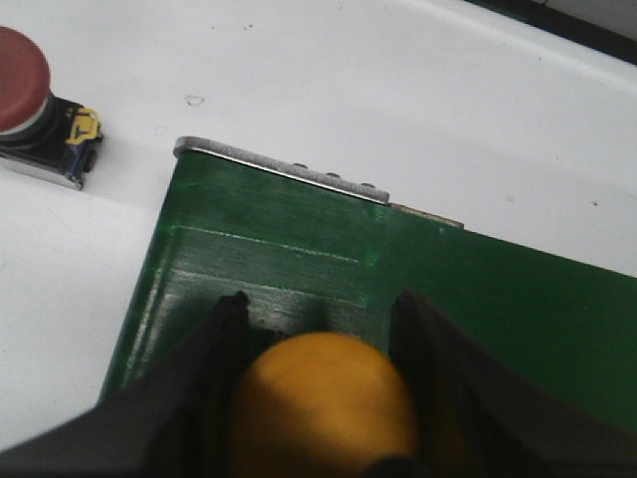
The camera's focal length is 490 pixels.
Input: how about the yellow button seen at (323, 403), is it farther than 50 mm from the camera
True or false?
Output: true
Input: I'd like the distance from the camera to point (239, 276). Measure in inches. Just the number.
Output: 6.6
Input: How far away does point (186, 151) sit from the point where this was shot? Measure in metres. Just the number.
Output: 0.177
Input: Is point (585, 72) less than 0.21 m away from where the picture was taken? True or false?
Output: false
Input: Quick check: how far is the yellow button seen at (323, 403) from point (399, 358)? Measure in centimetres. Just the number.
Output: 3.2
